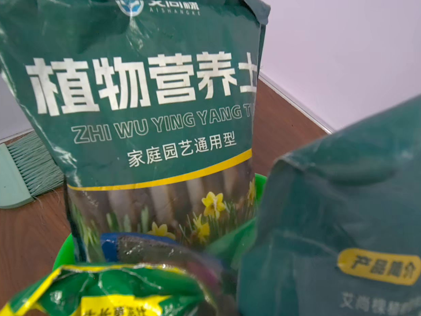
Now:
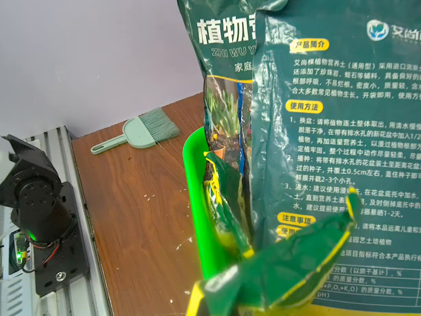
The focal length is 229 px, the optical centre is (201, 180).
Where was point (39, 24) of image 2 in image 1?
out of view
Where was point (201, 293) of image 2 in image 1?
moved
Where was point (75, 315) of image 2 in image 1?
out of view
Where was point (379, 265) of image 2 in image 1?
out of view
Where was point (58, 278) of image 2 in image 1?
out of view
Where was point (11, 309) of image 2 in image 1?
out of view
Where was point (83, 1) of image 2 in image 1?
out of view
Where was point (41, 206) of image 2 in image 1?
out of view
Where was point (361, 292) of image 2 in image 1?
out of view
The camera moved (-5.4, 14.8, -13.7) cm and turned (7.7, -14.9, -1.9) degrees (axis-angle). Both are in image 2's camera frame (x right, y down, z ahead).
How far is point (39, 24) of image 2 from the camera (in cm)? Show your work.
In image 1: out of view, so can't triangulate
Depth by eye ≈ 45.7 cm
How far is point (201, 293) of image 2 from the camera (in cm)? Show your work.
In image 1: it moved, so can't triangulate
Depth by eye ≈ 8.0 cm
